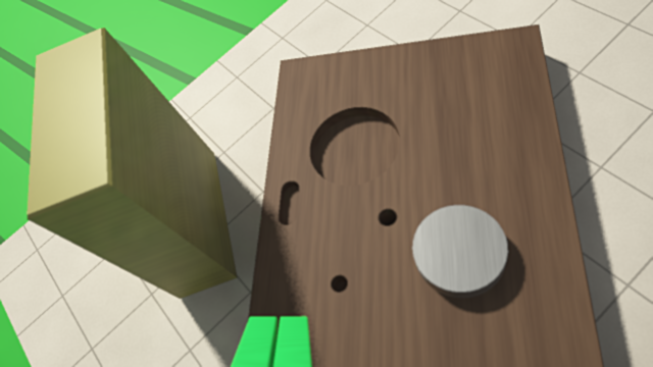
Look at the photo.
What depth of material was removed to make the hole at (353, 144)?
6 millimetres
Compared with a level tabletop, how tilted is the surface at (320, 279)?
0 deg
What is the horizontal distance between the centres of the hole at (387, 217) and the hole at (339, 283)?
28 millimetres
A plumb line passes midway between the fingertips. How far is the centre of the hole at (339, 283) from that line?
27 millimetres
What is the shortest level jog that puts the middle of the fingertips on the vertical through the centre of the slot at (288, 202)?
58 millimetres
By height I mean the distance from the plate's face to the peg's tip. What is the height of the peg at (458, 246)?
7 millimetres
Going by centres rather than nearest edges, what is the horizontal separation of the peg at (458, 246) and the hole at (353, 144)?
58 millimetres
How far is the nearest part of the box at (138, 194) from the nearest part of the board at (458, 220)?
13 millimetres
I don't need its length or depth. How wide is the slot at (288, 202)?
7 millimetres
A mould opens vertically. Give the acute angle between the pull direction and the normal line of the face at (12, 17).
0 deg
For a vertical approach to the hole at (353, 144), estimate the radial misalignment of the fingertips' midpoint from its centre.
81 millimetres
